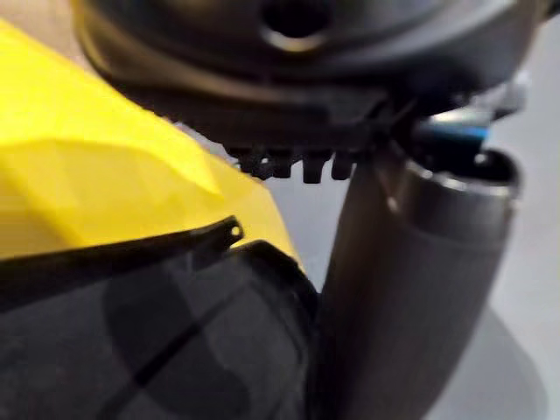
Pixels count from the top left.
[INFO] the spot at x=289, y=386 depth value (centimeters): 14.1
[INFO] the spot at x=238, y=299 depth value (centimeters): 14.0
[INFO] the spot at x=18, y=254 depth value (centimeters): 9.6
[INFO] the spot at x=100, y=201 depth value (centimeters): 14.1
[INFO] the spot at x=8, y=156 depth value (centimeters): 10.7
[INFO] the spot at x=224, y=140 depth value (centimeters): 6.9
